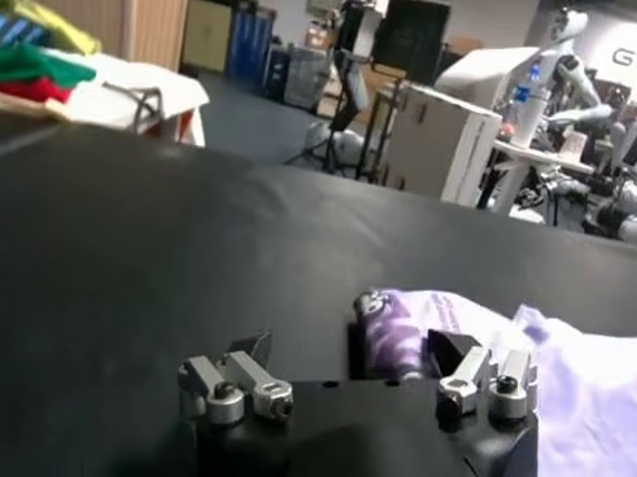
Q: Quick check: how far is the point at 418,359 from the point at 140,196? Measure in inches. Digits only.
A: 10.8
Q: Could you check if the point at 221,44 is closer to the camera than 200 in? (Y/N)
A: N
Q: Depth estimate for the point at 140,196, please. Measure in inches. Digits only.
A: 14.9
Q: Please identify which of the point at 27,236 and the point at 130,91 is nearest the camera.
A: point at 27,236
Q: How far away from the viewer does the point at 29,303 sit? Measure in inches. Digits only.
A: 9.1
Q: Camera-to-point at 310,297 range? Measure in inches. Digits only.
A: 11.7
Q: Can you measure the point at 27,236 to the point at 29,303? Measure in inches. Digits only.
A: 3.0
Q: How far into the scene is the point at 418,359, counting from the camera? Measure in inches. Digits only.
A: 9.3
